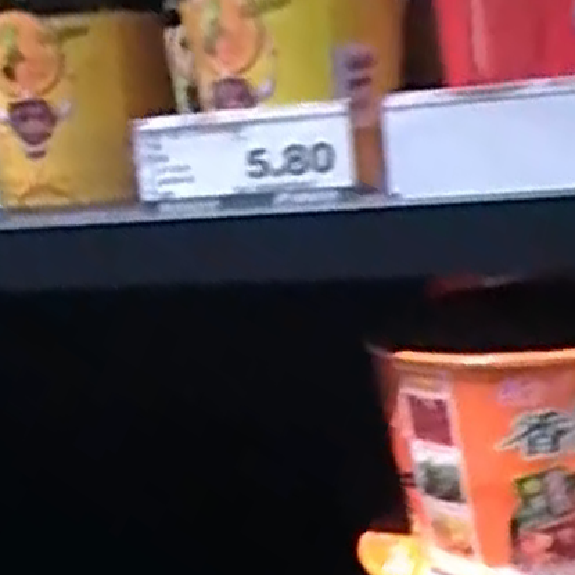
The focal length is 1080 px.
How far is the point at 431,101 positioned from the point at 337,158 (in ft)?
0.14

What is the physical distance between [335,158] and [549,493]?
0.520ft

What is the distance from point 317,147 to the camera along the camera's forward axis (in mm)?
424

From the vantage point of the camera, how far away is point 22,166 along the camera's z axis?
18.72 inches

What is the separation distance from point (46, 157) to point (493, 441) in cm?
22.7

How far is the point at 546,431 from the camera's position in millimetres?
421

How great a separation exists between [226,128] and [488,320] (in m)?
0.34

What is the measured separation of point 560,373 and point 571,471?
42mm

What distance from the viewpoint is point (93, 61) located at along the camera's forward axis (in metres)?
0.46

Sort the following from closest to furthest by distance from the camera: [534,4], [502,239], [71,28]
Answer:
[534,4] < [71,28] < [502,239]

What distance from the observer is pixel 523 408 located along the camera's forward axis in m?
0.42

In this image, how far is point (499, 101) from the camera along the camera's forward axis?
405 mm

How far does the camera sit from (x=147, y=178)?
1.468 feet

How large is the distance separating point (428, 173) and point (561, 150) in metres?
0.05

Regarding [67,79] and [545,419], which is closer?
[545,419]

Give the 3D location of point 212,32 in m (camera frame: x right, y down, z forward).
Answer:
(-0.029, -0.099, 0.432)

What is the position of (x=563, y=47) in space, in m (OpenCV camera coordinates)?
(0.100, -0.087, 0.401)

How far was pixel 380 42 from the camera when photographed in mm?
435

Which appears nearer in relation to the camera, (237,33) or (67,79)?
(237,33)

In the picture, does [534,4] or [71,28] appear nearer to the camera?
[534,4]

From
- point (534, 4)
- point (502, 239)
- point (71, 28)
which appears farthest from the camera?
point (502, 239)

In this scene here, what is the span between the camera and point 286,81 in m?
0.42

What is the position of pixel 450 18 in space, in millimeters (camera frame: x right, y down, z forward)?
(63, -104, 428)
